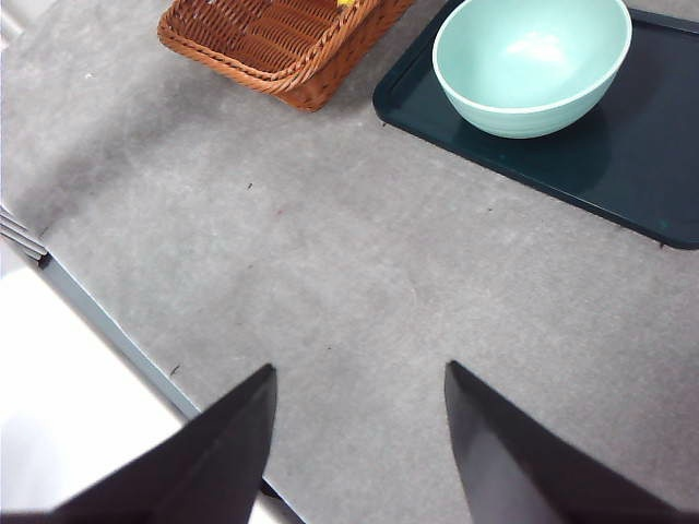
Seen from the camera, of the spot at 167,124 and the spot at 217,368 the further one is the spot at 167,124.
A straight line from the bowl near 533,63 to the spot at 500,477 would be 35.0cm long.
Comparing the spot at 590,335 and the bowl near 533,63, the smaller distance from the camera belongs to the spot at 590,335.
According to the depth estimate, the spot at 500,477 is 8.5cm from the camera.
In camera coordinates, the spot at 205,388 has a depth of 34.1cm.
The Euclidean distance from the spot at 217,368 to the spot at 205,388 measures 1.5cm.
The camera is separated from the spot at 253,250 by 38.1cm.
